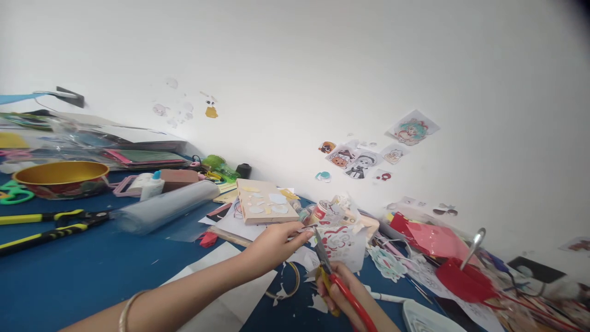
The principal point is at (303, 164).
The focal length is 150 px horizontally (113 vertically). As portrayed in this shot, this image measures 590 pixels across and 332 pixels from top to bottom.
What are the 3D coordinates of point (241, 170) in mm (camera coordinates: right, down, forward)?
(-278, 34, 662)

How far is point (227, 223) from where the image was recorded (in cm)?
33.2

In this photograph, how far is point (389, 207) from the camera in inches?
25.63

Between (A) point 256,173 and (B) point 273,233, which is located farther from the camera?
(A) point 256,173

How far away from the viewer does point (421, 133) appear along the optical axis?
558mm

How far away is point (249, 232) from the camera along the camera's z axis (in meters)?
0.331

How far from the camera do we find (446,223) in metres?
0.635

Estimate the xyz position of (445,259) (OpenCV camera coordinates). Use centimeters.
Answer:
(48.7, 43.3, 50.7)

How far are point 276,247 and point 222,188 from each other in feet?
1.532

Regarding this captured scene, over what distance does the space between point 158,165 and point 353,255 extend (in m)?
0.704

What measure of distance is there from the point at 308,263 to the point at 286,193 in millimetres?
310

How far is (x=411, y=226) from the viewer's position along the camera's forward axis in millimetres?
607

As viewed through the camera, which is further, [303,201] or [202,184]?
[303,201]

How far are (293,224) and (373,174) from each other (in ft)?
1.646

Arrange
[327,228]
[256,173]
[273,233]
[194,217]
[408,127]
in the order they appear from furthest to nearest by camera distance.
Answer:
[256,173]
[408,127]
[194,217]
[327,228]
[273,233]

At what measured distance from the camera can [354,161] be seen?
0.617m

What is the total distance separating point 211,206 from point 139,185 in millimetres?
196

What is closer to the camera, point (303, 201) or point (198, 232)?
point (198, 232)

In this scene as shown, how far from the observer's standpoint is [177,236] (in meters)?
0.306

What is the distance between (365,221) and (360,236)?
0.270 metres

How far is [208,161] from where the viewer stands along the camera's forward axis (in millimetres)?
650

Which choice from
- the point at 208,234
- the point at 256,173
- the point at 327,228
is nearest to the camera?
the point at 327,228

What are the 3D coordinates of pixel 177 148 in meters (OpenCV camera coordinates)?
(-0.637, -0.113, 0.740)
